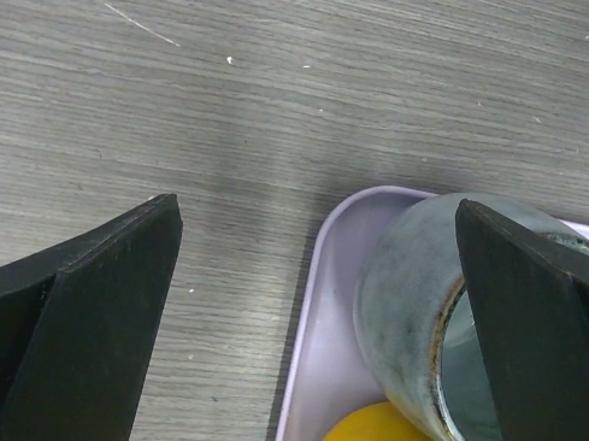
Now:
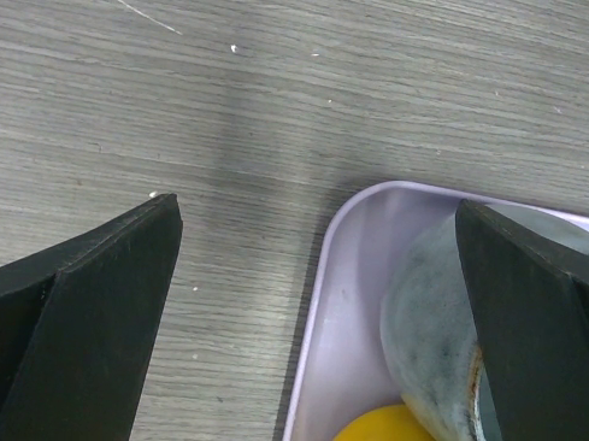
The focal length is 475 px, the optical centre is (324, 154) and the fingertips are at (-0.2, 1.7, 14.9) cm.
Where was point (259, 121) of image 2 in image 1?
[253, 129]
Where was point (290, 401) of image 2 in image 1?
[283, 401]
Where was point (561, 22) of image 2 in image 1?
[539, 37]
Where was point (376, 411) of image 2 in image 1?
[365, 408]
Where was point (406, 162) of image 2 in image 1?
[394, 168]
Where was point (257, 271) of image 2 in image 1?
[251, 273]
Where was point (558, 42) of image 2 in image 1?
[536, 56]
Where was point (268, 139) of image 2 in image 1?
[261, 146]
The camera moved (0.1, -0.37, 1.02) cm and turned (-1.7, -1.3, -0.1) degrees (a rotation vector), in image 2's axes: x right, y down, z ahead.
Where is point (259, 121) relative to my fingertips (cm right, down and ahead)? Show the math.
In image 1: (253, 129)
Lens distortion: small
Corrected for the turn = (253, 129) rotated by (1.7, 1.3, 0.1) degrees = (264, 115)
Parallax in y = 115 - 121 = -6 px, too small to triangulate
Estimated depth ≈ 21.2 cm
Right of the camera = (x - centre x) · depth / focal length = (259 - 324) · 21.2 / 475 = -2.9 cm
Down from the camera = (y - centre y) · depth / focal length = (121 - 154) · 21.2 / 475 = -1.5 cm
From the fingertips = (right, down, depth) - fingertips = (-2.9, -1.5, 21.2) - (-0.2, 1.7, 14.9) = (-2.7, -3.2, 6.3) cm
If I closed now, would that point be between the fingertips? no
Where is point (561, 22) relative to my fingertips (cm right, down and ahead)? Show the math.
In image 1: (539, 37)
Lens distortion: small
Corrected for the turn = (539, 37) rotated by (1.7, 1.3, 0.1) degrees = (554, 21)
Parallax in x = 554 - 561 = -7 px, too small to triangulate
Estimated depth ≈ 23.9 cm
Right of the camera ≈ 12.1 cm
Down from the camera ≈ -6.7 cm
From the fingertips = (right, down, depth) - fingertips = (12.1, -6.7, 23.9) - (-0.2, 1.7, 14.9) = (12.3, -8.4, 9.0) cm
If I closed now, would that point be between the fingertips? no
